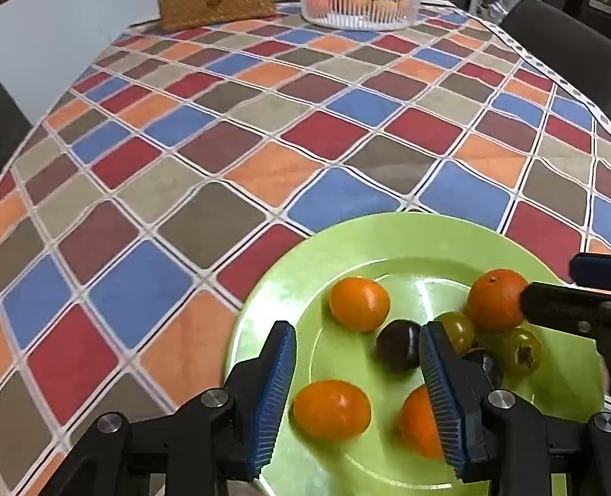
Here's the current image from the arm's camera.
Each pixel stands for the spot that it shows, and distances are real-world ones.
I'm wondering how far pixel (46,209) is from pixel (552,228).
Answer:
48.1cm
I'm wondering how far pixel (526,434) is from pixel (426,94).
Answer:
42.8cm
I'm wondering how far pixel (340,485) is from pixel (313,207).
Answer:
19.9cm
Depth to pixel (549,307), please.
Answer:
12.4cm
